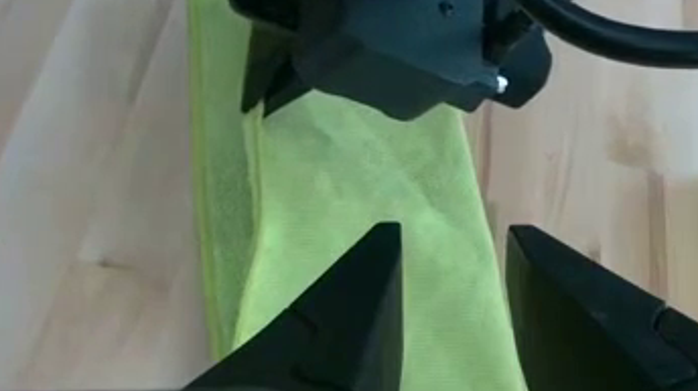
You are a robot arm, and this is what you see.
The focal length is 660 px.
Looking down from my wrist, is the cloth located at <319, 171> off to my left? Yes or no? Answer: Yes.
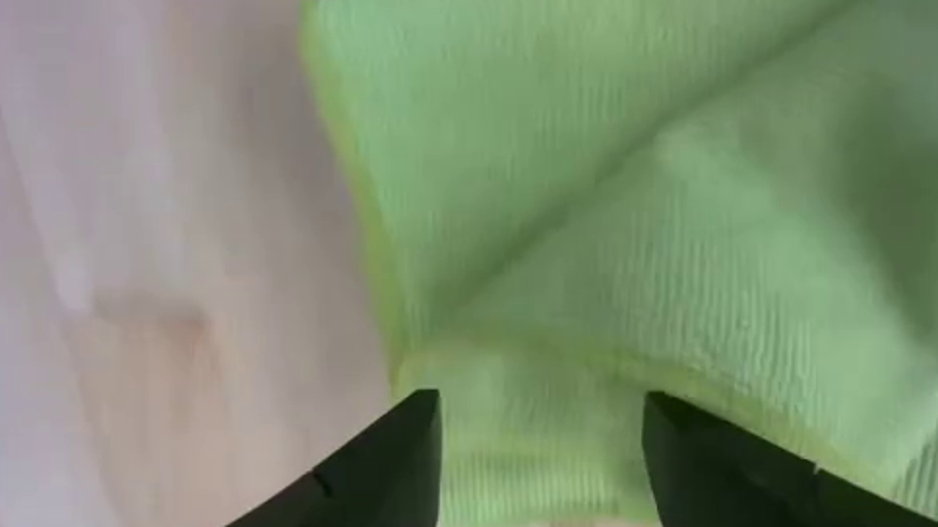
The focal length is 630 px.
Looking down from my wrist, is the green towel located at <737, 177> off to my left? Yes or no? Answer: No.
